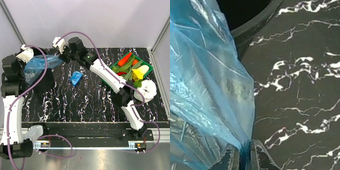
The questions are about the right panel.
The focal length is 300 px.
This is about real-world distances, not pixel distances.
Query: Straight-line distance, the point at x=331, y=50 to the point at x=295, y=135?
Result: 18.4 centimeters
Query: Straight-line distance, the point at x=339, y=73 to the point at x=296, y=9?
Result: 14.6 centimeters
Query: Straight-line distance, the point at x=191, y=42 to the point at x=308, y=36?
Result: 41.9 centimeters
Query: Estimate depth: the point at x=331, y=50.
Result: 55.8 centimeters
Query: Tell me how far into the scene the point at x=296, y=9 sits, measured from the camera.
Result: 58.1 centimeters
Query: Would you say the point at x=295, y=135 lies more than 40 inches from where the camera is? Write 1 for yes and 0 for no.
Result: 0
